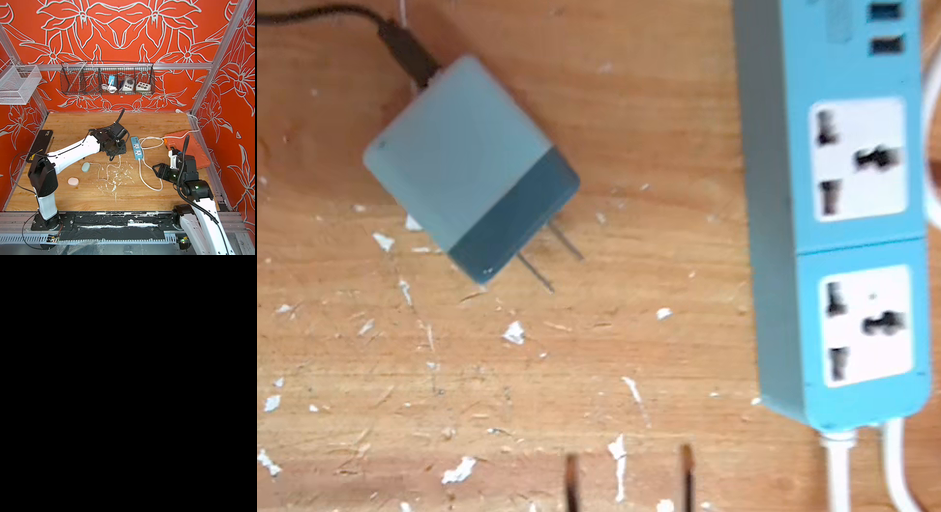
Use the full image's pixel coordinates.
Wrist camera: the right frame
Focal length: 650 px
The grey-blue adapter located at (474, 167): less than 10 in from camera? Yes.
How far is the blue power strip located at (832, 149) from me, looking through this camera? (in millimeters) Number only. 201
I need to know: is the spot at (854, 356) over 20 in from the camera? No.
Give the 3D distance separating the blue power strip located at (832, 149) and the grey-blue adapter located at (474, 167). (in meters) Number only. 0.107
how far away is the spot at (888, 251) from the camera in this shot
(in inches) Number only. 8.1
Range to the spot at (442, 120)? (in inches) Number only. 7.0
